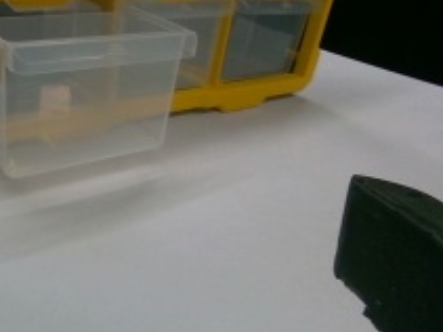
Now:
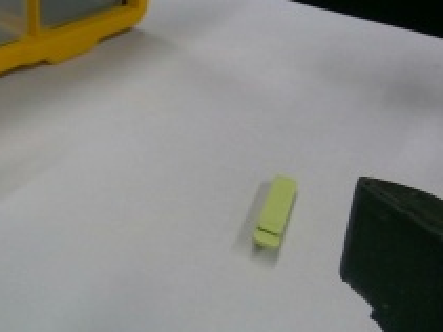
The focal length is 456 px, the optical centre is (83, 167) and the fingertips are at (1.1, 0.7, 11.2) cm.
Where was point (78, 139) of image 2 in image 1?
[249, 171]
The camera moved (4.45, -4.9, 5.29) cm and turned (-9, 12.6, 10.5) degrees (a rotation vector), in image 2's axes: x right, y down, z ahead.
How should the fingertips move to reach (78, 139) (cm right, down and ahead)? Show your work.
Same point in image 1: (249, 171)
Lens distortion: small
Without the rotation = (249, 171) rotated by (9, -12.6, -10.5) degrees = (136, 80)
Shift in y = 80 − 139 = -59 px
Pixels from centre = 80 − 167 = -87 px
Depth = (focal length × move down − pixels from centre × move ahead) / shift = (456 × (-4.9) − (-87) × 5.29) / (-59) = (-2234.4 − (-460.23)) / (-59) = -1774.17 / (-59) = 30.1 cm
Right of the camera = (x − centre x) × depth / focal length = (78 − 83) × 30.1 / 456 = -0.3 cm
Down from the camera = (y − centre y) × depth / focal length = (139 − 167) × 30.1 / 456 = -1.8 cm
Offset = (right, down, depth) − fingertips = (-0.3, -1.8, 30.1) − (1.1, 0.7, 11.2) = (-1.4, -2.5, 18.9) cm
Between the fingers? no
